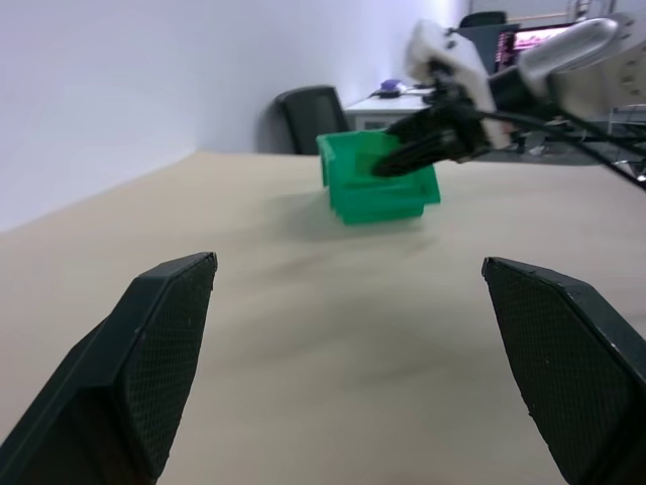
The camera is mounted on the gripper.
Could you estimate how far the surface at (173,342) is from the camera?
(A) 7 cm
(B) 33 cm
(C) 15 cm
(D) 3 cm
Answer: (A) 7 cm
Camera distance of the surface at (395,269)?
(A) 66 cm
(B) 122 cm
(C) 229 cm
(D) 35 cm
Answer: (D) 35 cm
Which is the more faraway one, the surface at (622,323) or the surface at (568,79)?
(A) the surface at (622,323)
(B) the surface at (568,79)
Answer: (B) the surface at (568,79)
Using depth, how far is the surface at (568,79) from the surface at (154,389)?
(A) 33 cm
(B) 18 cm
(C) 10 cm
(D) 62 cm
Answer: (A) 33 cm
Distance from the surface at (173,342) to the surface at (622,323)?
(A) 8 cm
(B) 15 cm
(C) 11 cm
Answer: (A) 8 cm
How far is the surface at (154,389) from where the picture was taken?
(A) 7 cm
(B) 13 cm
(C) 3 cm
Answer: (A) 7 cm
